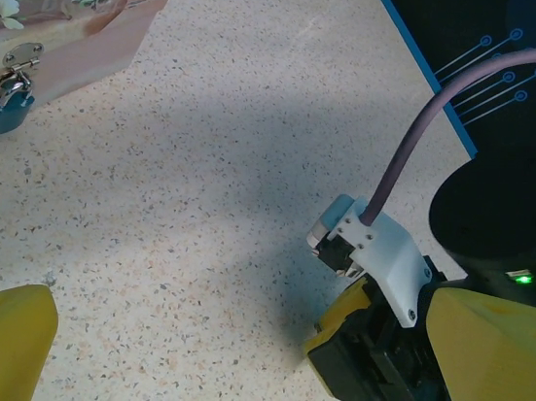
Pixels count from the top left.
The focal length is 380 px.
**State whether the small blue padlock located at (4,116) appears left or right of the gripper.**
left

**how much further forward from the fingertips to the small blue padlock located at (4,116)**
5.7in

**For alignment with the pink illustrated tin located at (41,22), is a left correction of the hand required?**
yes

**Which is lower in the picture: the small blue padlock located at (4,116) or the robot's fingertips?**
the robot's fingertips

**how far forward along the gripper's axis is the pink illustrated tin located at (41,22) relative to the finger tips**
5.6in

